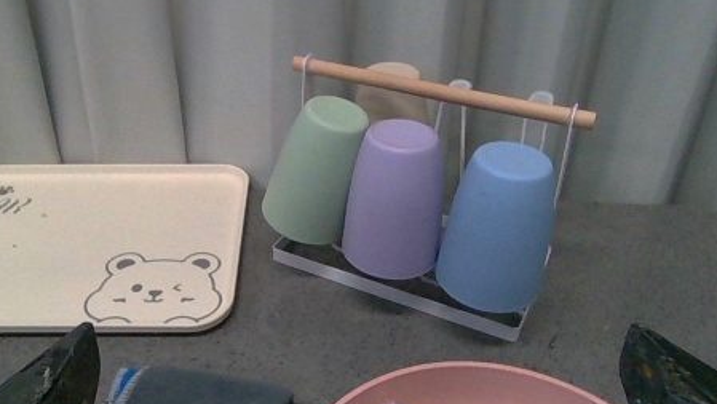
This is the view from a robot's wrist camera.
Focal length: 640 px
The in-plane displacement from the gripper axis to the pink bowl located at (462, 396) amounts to 83 mm to the right and 198 mm down.
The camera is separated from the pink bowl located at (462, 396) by 346 mm.
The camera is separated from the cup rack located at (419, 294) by 526 mm.
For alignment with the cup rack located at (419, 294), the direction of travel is right.
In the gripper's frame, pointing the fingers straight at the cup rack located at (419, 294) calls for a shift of 94 mm to the right and 263 mm down.
